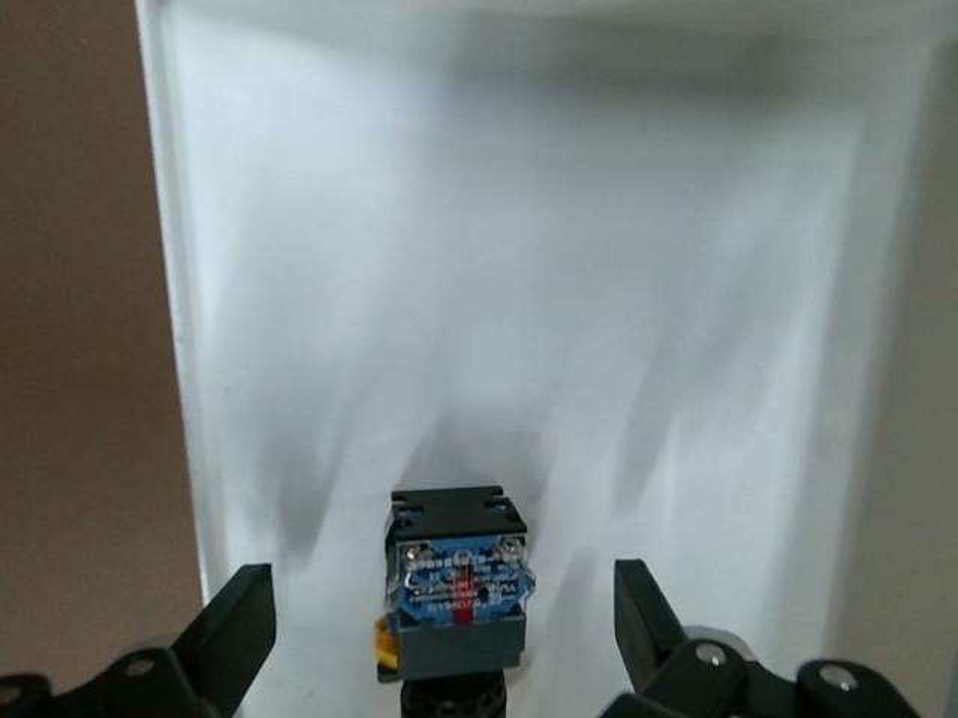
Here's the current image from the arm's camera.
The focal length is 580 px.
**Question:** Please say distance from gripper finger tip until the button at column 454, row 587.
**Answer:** 0.7 inches.

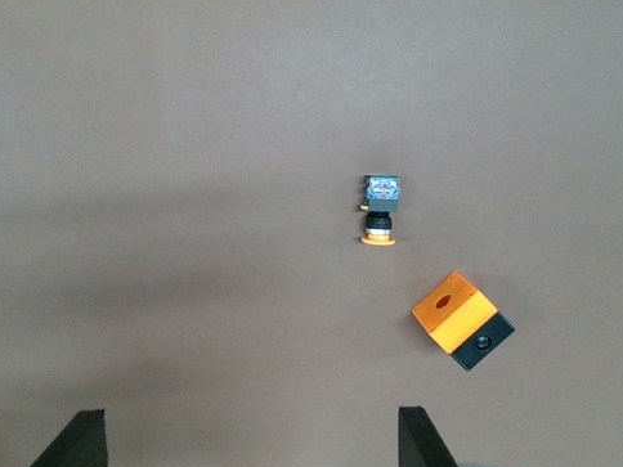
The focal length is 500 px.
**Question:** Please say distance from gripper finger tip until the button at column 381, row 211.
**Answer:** 16.7 inches.

